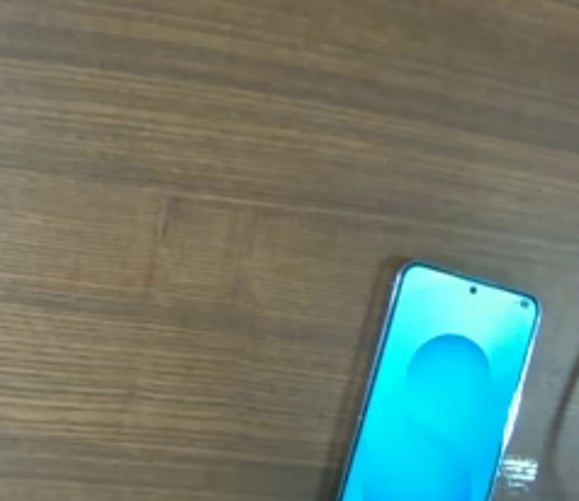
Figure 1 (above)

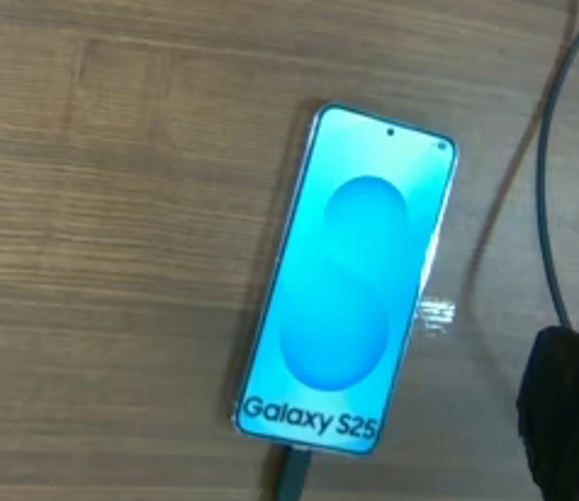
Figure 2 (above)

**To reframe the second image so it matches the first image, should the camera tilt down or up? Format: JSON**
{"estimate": "up"}

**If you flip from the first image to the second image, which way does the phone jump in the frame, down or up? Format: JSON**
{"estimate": "up"}

